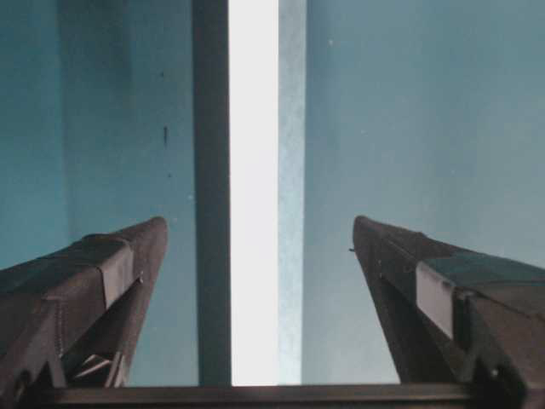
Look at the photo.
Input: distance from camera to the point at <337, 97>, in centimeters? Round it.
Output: 21 cm.
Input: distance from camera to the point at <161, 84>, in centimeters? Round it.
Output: 21 cm.
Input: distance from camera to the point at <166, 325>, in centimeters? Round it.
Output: 22 cm.
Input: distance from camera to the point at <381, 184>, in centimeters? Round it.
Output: 21 cm.
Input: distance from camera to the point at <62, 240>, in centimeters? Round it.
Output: 22 cm.
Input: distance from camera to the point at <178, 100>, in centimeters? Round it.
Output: 21 cm.
